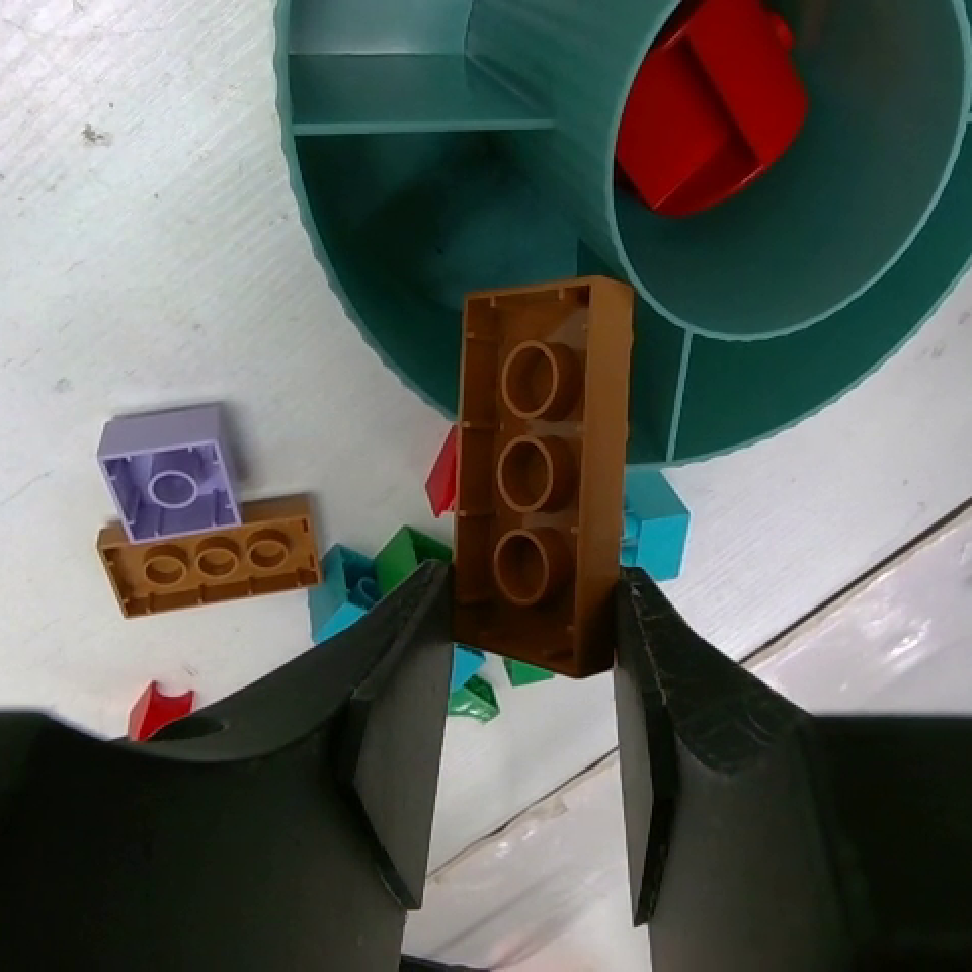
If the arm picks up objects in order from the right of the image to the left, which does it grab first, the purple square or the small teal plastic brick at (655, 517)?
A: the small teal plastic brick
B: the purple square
A

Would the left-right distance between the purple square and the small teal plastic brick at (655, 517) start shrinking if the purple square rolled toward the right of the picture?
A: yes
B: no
A

